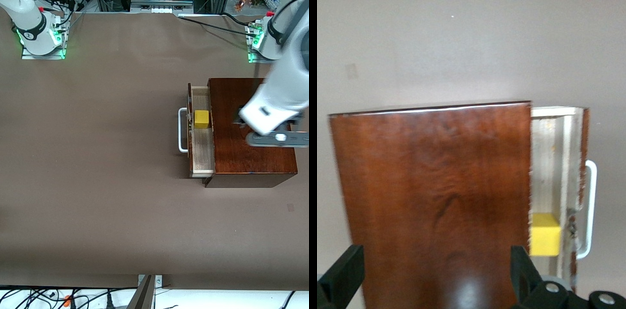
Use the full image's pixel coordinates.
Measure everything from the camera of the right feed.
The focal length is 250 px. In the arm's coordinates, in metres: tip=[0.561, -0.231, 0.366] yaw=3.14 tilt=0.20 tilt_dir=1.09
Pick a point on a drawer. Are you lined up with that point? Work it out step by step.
Drawer: pixel (563, 161)
Going straight down, the gripper lands at: (456, 171)
Gap right in the image ~ 0.151 m
Gap up in the image ~ -0.001 m
Image right, in the arm's axes = (cos(yaw), sin(yaw)) = (cos(3.14), sin(3.14)) = (-1.000, 0.002)
Image up, in the arm's axes = (-sin(yaw), cos(yaw)) = (-0.002, -1.000)
Move = gap right * image right + gap up * image up = 0.151 * (-1.000, 0.002) + (-0.001) * (-0.002, -1.000) = (-0.151, 0.001) m
Goal = tip + move = (0.561, -0.231) + (-0.151, 0.001) = (0.410, -0.230) m
Distance to move = sqrt((-0.151)**2 + 0.001**2) = 0.151 m
Lined up (within 0.02 m)? 0.151 >= 0.02, so no
